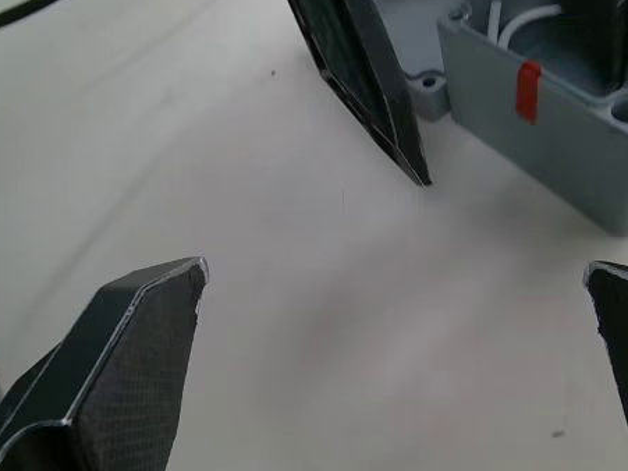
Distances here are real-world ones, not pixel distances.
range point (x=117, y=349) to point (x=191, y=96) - 201 mm
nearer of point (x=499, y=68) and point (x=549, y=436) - Point (x=549, y=436)
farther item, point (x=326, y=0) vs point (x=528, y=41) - Point (x=528, y=41)
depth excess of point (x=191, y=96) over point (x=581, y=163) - 99 mm
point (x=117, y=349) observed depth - 68 mm
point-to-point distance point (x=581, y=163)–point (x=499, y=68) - 36 mm
